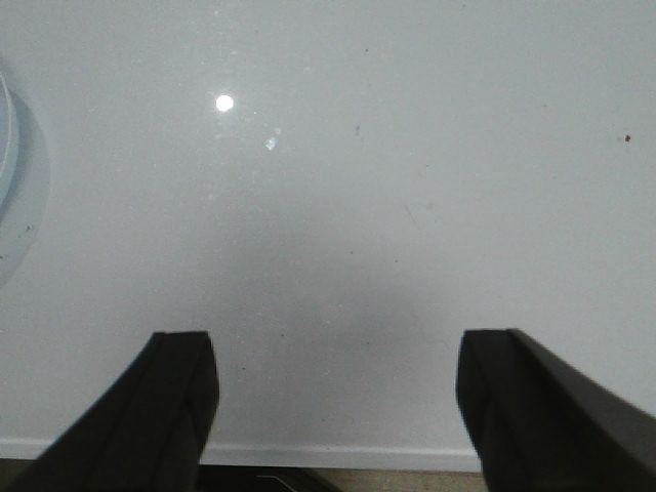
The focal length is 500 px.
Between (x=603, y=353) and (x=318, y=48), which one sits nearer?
(x=603, y=353)

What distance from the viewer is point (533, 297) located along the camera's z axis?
26.8 centimetres

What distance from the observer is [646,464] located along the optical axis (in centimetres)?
6.6

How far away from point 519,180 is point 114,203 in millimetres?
234

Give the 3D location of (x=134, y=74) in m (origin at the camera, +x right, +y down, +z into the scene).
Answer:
(-0.120, -0.101, 0.322)

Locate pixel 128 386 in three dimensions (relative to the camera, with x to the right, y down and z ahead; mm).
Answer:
(-35, 27, 90)

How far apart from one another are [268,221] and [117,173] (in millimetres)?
97

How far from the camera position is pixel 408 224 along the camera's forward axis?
0.283 metres

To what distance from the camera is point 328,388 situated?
26.2cm

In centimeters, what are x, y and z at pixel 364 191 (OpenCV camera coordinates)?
(2.3, -2.5, 29.1)

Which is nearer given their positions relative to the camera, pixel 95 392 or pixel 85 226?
pixel 95 392

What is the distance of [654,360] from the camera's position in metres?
0.255

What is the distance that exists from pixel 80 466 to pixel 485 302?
230mm

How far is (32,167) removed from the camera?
0.308 metres

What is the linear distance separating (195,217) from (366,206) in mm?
99

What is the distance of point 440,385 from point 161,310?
0.154 m

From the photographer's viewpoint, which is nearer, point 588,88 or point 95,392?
point 95,392

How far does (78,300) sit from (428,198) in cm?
20.5

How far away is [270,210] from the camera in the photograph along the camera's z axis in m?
0.291

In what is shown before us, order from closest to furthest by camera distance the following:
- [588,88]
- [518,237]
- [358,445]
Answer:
1. [358,445]
2. [518,237]
3. [588,88]

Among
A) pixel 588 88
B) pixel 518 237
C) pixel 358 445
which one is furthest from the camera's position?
pixel 588 88

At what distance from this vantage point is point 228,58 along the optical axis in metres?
0.321

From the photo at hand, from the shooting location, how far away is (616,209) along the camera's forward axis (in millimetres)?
278
